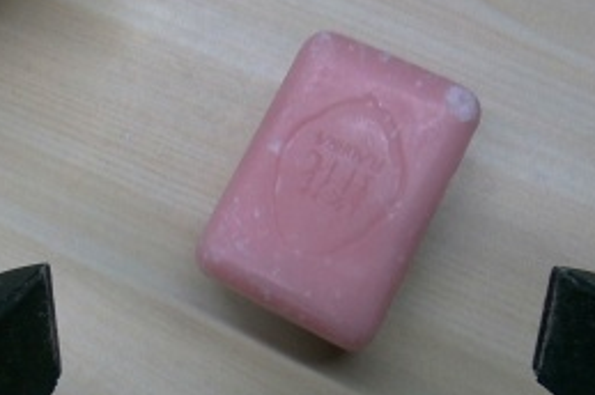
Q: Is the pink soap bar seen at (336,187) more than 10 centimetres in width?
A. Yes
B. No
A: B.
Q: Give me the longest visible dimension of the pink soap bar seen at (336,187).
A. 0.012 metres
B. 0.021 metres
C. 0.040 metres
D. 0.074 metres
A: D.
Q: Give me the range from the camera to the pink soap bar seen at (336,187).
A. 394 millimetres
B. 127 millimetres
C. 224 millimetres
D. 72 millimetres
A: B.
